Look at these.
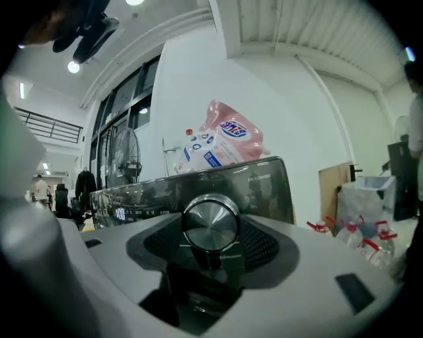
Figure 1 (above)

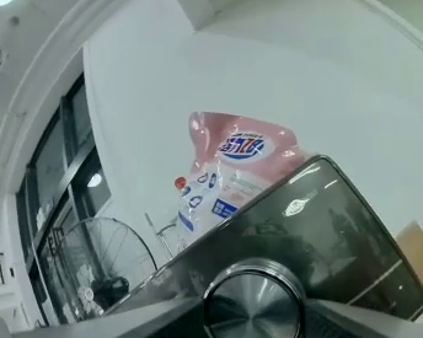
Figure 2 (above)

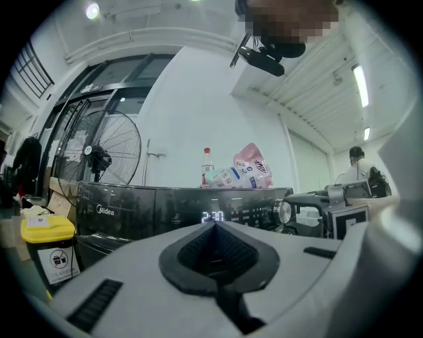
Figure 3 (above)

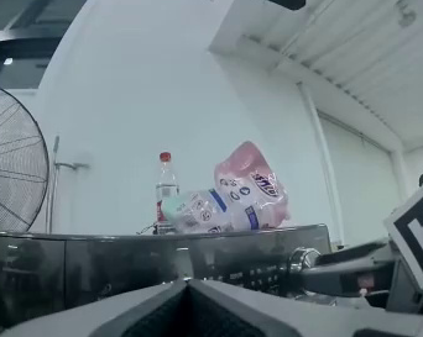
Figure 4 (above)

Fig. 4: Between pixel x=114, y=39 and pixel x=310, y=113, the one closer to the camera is pixel x=114, y=39.
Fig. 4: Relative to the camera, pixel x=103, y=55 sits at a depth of 1.065 metres.
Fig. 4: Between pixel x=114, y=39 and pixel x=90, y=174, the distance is 1.076 metres.
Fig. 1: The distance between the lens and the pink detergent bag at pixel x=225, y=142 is 0.221 metres.
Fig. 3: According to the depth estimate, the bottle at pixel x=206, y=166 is 0.473 metres from the camera.
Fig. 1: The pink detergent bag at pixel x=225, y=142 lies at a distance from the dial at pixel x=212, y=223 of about 0.174 metres.
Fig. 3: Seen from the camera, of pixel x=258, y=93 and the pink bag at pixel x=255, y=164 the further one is pixel x=258, y=93.
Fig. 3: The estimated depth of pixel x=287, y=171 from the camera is 1.367 metres.
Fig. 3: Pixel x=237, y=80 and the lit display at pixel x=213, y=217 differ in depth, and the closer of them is the lit display at pixel x=213, y=217.
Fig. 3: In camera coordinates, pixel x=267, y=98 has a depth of 1.543 metres.
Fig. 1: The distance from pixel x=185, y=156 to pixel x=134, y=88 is 3.372 metres.
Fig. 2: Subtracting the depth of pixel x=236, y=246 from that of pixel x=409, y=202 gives 0.417 metres.
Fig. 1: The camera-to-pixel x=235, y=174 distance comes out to 0.118 metres.
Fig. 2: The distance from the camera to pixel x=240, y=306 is 0.081 metres.
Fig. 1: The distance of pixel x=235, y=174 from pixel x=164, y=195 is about 0.099 metres.
